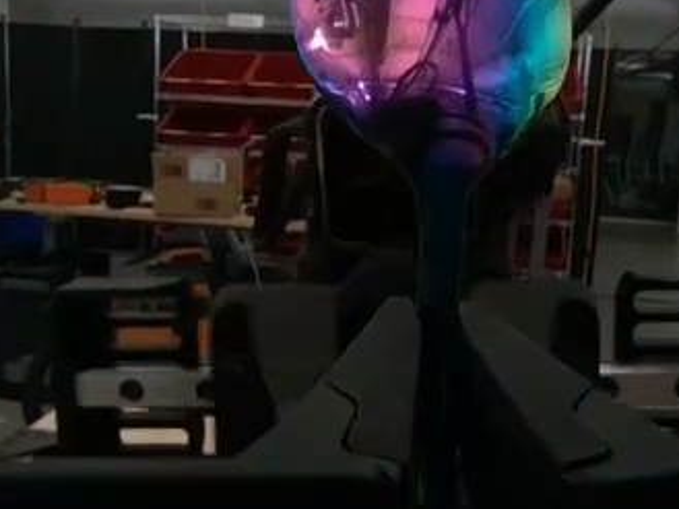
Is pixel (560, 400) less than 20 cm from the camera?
Yep.
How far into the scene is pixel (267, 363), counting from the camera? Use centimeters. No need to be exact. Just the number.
16
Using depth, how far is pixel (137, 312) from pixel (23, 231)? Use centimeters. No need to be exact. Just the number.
326
